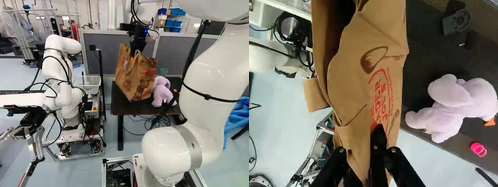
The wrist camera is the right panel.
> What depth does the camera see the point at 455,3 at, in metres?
0.473 metres
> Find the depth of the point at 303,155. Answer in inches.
56.1 inches
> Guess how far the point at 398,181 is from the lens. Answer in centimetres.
10.6 centimetres
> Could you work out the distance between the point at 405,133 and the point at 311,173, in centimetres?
99.6 centimetres
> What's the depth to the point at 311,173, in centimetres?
66.9 centimetres
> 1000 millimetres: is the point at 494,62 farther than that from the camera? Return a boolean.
false
